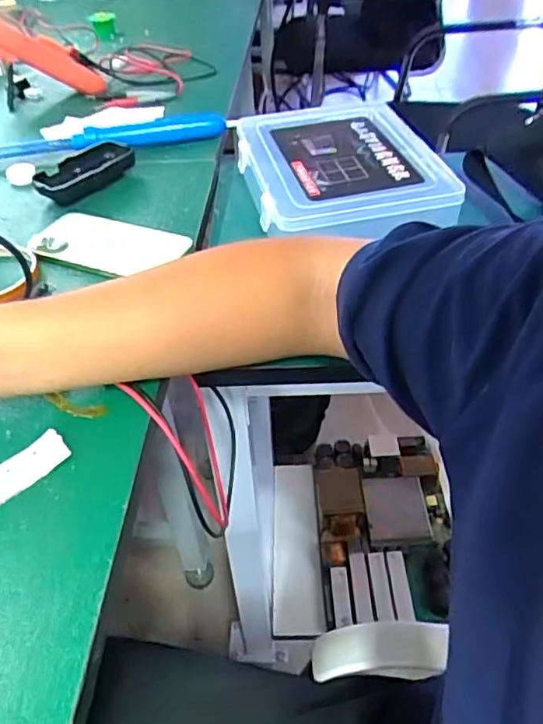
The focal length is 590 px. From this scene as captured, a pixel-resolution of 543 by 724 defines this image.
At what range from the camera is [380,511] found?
96.3 centimetres

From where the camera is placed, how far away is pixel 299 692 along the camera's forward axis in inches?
18.73

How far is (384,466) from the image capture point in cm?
105.7

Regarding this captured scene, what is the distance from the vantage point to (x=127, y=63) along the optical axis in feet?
2.994

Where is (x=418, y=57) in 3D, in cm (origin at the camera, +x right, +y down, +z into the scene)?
(45.7, -94.8, 182.6)

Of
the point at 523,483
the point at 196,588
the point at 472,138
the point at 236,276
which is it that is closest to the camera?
the point at 523,483

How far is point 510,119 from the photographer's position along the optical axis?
1234 mm

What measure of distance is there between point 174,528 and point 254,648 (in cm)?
23.9

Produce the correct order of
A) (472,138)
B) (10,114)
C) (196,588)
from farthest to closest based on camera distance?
1. (472,138)
2. (196,588)
3. (10,114)

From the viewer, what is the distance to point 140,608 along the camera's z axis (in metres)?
1.090

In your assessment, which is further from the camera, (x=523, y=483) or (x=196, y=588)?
(x=196, y=588)

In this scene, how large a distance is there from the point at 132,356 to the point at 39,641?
17.3 cm

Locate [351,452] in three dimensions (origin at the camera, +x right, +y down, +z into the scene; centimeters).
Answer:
(14.4, 16.3, 106.4)

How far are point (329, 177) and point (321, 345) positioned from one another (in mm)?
201

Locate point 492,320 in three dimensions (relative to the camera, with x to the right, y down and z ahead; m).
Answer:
(0.112, -0.021, 0.300)

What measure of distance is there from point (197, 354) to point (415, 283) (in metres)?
0.155

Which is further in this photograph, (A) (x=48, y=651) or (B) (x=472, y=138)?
(B) (x=472, y=138)

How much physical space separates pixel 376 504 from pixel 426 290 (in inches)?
27.45

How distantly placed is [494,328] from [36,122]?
77.8 cm

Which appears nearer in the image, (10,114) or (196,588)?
(10,114)

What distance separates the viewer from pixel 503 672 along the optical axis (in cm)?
27.5

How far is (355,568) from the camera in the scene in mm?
893

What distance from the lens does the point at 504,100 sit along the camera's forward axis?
4.064ft
